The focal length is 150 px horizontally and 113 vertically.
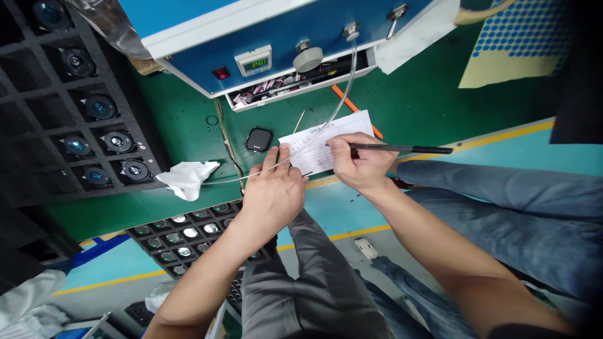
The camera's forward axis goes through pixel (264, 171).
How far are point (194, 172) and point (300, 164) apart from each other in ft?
0.594

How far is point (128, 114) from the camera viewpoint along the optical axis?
0.716 ft

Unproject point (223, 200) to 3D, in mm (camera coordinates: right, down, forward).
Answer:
(-83, 78, 308)

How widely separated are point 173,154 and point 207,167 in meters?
0.079

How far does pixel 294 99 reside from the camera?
9.25 inches

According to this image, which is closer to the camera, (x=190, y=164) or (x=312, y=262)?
(x=190, y=164)

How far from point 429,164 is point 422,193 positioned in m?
0.291

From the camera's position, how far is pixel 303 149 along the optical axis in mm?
254

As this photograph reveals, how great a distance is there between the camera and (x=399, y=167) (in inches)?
30.96

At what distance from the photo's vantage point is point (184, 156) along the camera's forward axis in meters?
0.275

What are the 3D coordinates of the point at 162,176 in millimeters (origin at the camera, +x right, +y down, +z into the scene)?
(-161, 9, 240)

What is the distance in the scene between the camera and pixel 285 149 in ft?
0.809

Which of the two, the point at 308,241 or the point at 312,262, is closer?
the point at 312,262

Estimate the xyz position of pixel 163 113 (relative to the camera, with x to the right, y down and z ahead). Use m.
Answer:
(-0.169, -0.129, 0.252)

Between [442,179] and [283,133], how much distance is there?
779 mm

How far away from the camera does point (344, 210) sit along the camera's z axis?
113.0 cm

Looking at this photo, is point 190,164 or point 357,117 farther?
point 190,164

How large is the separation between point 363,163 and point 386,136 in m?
0.104

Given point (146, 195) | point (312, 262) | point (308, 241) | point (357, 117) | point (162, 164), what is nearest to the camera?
point (357, 117)

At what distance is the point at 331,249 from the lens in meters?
0.541

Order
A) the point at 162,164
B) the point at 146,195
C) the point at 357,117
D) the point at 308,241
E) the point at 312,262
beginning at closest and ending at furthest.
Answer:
the point at 357,117 → the point at 162,164 → the point at 146,195 → the point at 312,262 → the point at 308,241

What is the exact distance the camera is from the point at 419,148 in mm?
143

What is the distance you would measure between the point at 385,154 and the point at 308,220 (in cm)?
68.0
